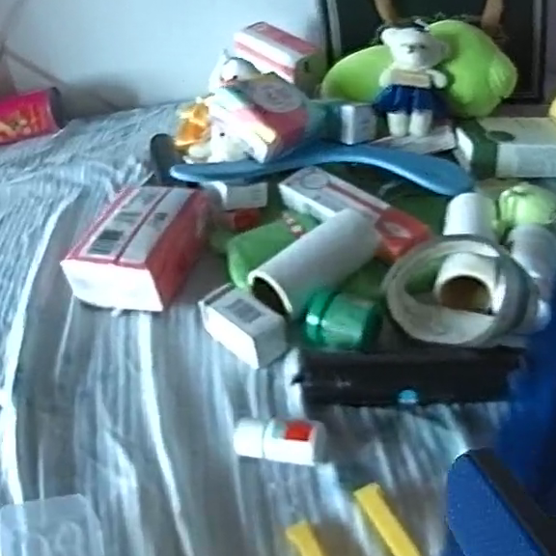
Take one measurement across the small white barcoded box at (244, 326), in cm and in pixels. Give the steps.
Real size ≈ 7.0 cm
Edges: (204, 299), (284, 353)
Size in pixels = √((284 - 204)² + (353 - 299)²) = 97 px
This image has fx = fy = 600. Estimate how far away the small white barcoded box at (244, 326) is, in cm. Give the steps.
Depth = focal length × real size / size in pixels = 600 × 7.0 / 97 = 43.3 cm
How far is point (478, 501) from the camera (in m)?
0.10
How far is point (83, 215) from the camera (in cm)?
62.6
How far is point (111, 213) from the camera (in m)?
0.52
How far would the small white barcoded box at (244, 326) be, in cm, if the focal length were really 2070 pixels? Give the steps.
Depth = focal length × real size / size in pixels = 2070 × 7.0 / 97 = 149.4 cm
